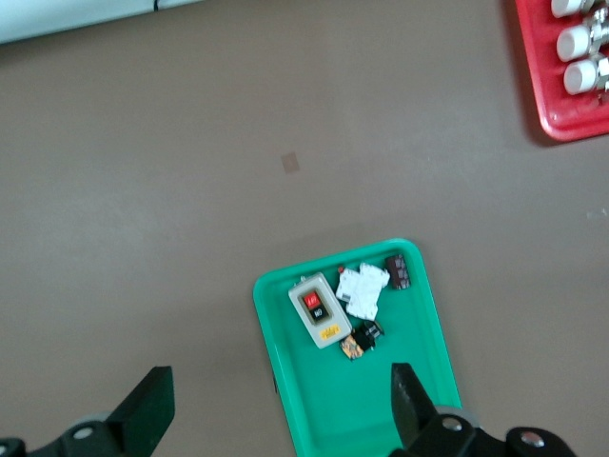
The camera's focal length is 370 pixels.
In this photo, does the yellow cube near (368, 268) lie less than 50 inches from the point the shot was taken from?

no yellow cube visible

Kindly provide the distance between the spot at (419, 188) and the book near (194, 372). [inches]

not visible

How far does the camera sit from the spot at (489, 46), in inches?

approximately 21.9 inches

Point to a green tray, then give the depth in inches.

(314, 399), 23.4 inches

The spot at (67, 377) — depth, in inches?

approximately 24.6 inches

